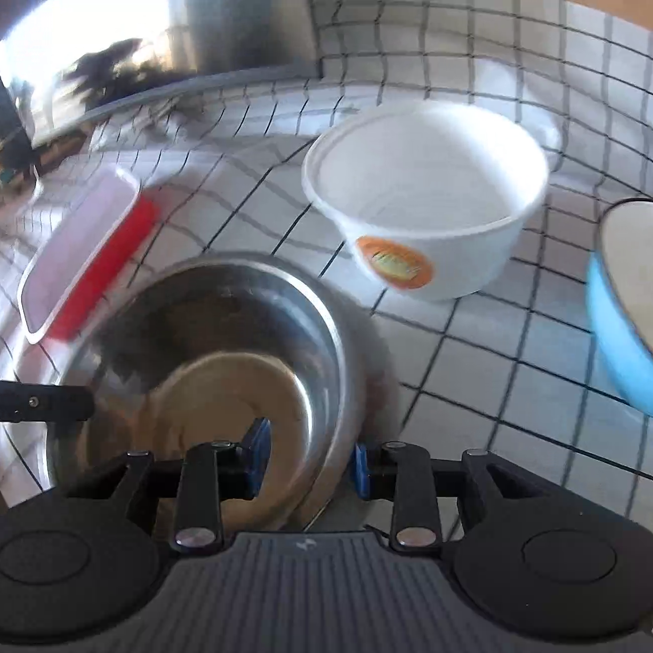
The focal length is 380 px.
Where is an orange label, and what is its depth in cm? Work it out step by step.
Position in the image: (395, 262)
Edge pixels: (361, 251), (432, 279)
Span in pixels = sqrt((432 - 361)**2 + (279 - 251)**2) = 76 px
Real span ~ 4.5 cm
Depth = focal length * real span / span in pixels = 380 * 4.5 / 76 = 22.5 cm
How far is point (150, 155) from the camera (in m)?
0.372
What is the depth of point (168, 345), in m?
0.174
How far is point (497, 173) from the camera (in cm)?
20.9
